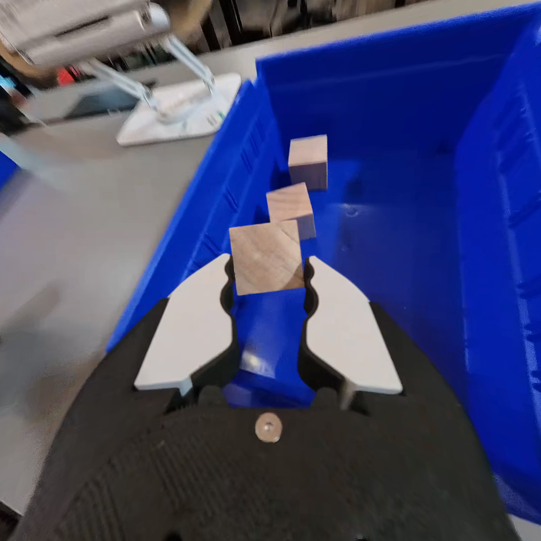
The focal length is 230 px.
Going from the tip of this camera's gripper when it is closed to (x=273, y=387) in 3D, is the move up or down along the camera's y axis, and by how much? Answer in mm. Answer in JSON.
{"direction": "down", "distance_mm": 98}

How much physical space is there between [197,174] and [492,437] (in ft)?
0.795

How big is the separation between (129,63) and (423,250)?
3822 mm

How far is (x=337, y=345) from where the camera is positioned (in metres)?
0.075

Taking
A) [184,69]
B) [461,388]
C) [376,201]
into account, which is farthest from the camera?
[184,69]

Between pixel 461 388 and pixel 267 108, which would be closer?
pixel 461 388

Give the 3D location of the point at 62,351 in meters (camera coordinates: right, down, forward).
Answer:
(-0.229, 0.090, 0.250)

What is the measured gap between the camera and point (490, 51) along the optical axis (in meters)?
0.173

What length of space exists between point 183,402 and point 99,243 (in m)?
0.338

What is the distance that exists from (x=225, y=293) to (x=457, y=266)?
0.196 metres

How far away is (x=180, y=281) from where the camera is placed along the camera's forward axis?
0.154 m

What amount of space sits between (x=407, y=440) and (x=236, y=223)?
18.4cm

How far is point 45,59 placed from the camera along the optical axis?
0.289 m

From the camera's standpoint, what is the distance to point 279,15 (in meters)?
2.293

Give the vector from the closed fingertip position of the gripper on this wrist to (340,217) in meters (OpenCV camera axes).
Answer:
(0.073, -0.048, 0.090)

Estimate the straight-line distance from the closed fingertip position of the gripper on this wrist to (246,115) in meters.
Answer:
0.149

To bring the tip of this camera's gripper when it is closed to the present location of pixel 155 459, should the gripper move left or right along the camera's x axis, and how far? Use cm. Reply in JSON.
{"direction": "left", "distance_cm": 2.3}

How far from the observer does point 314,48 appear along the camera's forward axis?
20.1cm

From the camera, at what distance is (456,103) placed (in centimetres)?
20.6

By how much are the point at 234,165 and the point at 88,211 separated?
301 millimetres

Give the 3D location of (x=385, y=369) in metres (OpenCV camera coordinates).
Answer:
(0.034, 0.030, 0.068)

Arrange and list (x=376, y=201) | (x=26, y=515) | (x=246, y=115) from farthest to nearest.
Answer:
1. (x=376, y=201)
2. (x=246, y=115)
3. (x=26, y=515)

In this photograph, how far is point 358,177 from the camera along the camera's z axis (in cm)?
25.3

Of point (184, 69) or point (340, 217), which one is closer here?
point (340, 217)

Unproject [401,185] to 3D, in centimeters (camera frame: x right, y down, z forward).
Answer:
(13.6, -8.8, 23.5)

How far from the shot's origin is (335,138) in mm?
261

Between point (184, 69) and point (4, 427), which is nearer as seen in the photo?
point (4, 427)
